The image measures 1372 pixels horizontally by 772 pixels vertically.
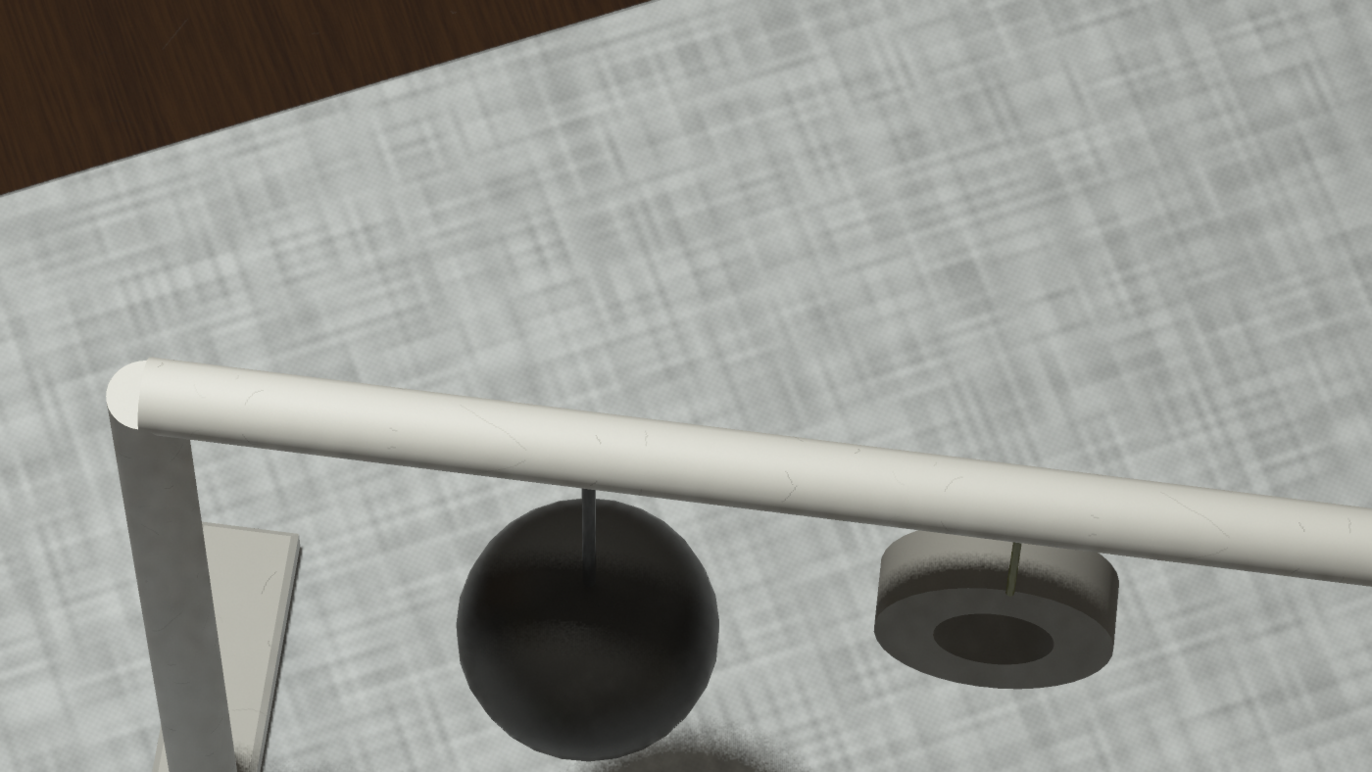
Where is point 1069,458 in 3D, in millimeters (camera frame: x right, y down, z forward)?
(115, 22, 1791)

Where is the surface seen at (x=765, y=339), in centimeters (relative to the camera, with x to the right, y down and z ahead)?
(2.4, -1.4, 180.7)

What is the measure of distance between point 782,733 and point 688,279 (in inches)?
5.99

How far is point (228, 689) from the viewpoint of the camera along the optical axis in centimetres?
174.1

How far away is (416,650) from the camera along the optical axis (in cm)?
176.0

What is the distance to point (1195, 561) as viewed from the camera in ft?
4.90

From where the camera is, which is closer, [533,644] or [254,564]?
[533,644]

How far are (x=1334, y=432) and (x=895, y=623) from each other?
0.27m

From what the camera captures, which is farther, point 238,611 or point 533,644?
point 238,611

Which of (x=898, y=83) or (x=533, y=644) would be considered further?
(x=898, y=83)

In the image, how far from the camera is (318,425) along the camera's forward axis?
4.910ft

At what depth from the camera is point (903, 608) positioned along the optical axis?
1562 millimetres

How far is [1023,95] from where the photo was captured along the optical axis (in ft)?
6.06

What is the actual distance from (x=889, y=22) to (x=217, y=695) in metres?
0.34

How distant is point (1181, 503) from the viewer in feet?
4.88

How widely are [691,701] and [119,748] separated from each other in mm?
225

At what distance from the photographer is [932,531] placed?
149.8 centimetres

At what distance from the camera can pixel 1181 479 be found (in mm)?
1788

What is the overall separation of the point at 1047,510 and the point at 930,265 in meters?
0.34

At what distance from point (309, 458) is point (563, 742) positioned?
0.23m

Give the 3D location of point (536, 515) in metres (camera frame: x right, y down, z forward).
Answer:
(-0.040, 0.035, 1.596)
